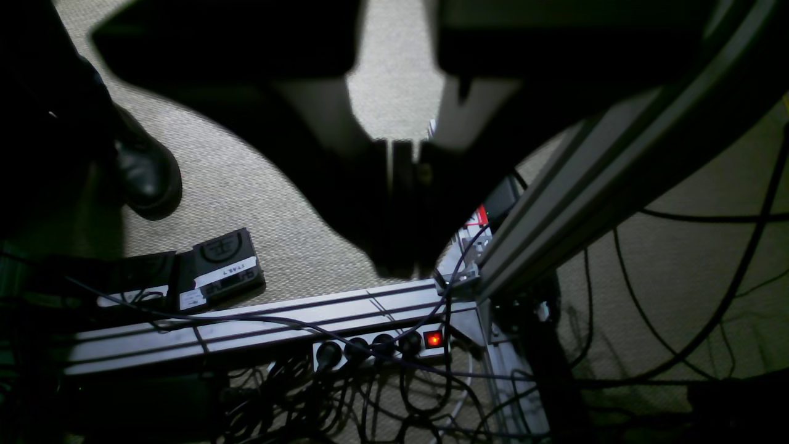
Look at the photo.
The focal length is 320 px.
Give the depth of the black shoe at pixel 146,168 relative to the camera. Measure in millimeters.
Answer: About 603 mm
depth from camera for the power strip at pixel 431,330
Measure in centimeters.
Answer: About 53.5 cm
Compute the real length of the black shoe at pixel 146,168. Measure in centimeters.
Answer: About 22.4 cm
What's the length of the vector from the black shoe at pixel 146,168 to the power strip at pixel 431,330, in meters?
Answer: About 0.585 m
